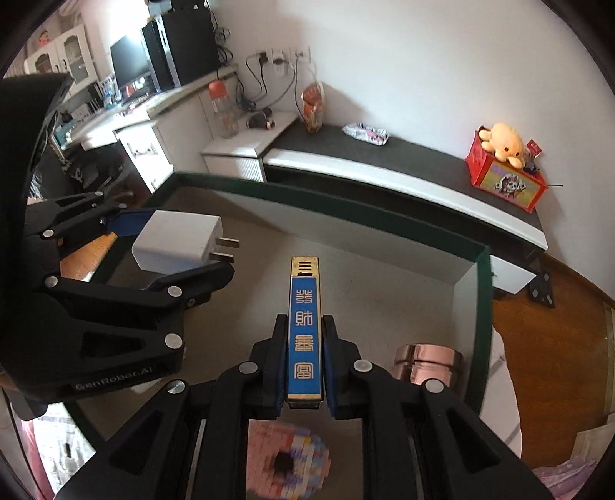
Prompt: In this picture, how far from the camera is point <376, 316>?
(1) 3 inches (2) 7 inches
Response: (2) 7 inches

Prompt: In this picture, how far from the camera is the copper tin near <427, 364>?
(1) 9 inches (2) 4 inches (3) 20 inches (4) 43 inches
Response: (2) 4 inches

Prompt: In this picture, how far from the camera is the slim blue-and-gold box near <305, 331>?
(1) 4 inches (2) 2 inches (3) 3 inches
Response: (1) 4 inches

